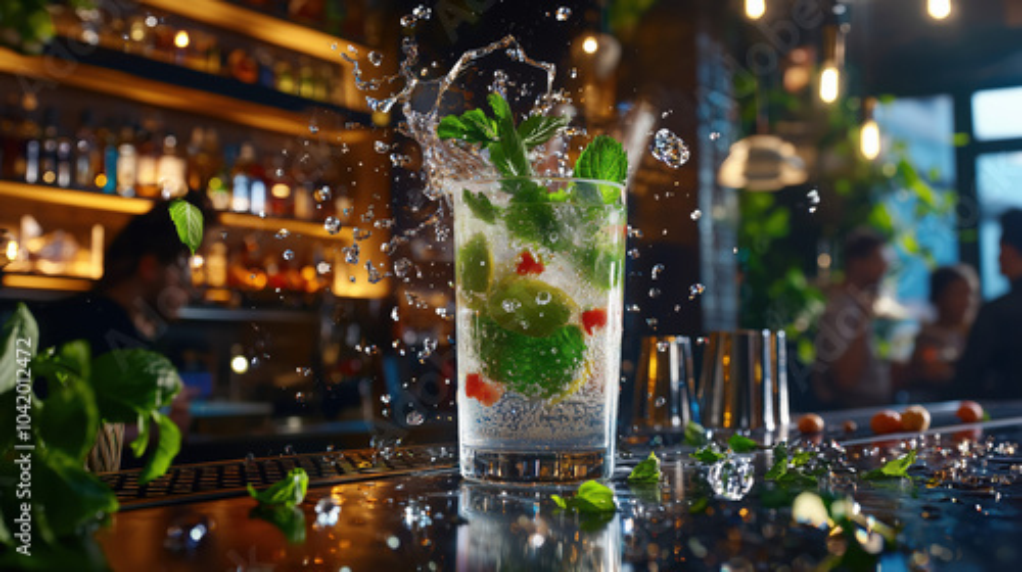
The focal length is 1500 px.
Query: If I set the tall drinking glass seen at <538, 325> beside the lime wedge seen at <528, 305>, which one is bigger?
Result: The tall drinking glass
Query: width of the metal cup seen at <745, 380>?
Result: Roughly 8.8 cm
Query: To pick up the lime wedge seen at <528, 305>, how wide is it across?
Result: Roughly 3.3 cm
Query: How much jaw opening does the tall drinking glass seen at <538, 325> require?
Result: Roughly 9.4 cm
